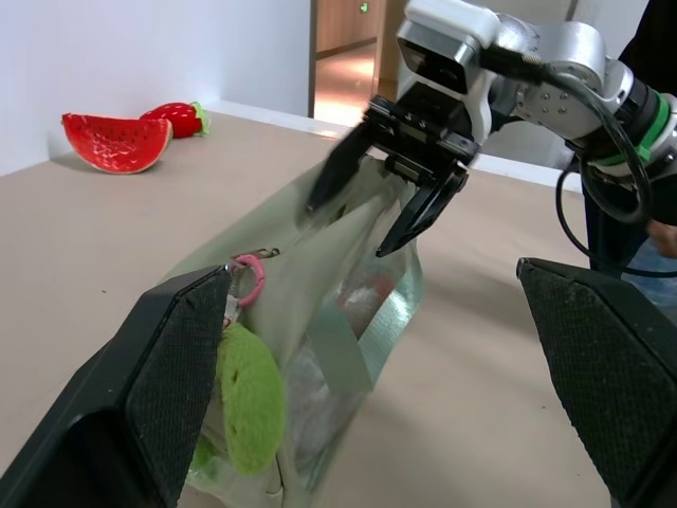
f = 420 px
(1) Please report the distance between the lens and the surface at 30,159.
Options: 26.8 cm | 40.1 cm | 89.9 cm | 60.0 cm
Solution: 60.0 cm
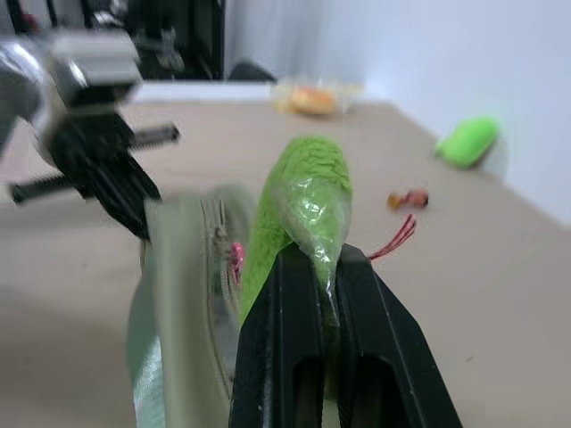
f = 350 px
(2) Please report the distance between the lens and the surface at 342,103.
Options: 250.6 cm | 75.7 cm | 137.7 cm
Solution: 75.7 cm
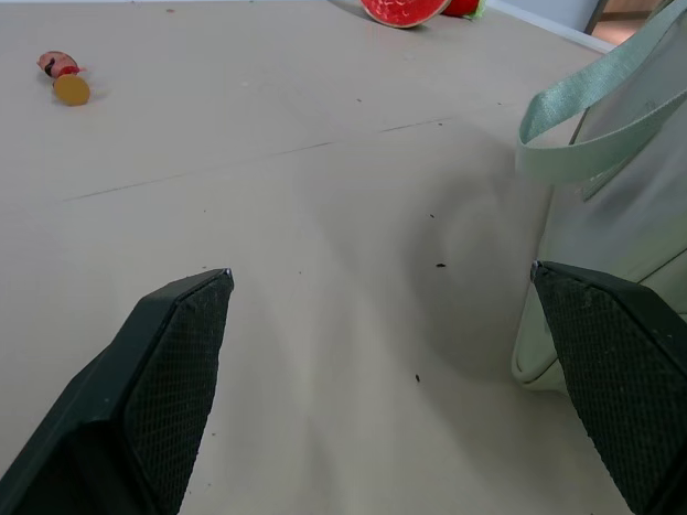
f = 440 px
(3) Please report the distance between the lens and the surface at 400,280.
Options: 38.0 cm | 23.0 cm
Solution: 23.0 cm
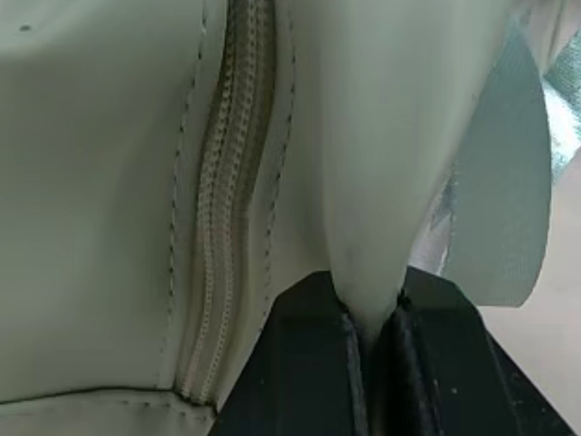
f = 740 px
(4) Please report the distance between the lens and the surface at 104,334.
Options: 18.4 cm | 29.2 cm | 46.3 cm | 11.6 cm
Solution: 11.6 cm
